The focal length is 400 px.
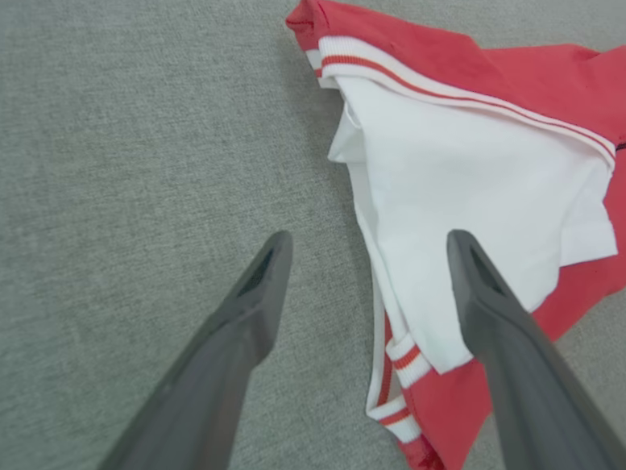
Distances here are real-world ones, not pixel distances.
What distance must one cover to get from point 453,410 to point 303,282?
0.224ft

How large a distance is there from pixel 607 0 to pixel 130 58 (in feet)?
1.33

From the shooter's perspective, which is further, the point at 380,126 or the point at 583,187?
the point at 583,187

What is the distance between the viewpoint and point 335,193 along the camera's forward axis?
0.16 metres

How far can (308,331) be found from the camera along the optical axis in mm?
144

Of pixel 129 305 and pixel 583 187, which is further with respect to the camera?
pixel 583 187

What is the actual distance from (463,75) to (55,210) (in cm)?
17.1

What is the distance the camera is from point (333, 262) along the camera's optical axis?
154 mm

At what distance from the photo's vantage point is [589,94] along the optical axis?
22.0 centimetres

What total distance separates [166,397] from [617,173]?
25.7 centimetres

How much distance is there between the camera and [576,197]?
0.17 metres

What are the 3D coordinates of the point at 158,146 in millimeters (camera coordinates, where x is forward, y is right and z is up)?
(150, -56, 33)

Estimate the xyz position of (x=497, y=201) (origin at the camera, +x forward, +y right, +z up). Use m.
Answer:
(0.157, 0.077, 0.014)

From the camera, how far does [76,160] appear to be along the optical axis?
0.14m

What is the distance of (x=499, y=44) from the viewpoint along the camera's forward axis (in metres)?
0.23

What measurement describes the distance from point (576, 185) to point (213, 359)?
0.17 meters

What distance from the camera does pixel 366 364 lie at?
0.482 ft

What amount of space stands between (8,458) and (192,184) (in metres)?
0.09

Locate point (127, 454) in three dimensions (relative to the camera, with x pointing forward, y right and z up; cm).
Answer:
(6.0, -2.5, -3.0)

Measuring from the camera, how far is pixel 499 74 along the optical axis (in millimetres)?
183
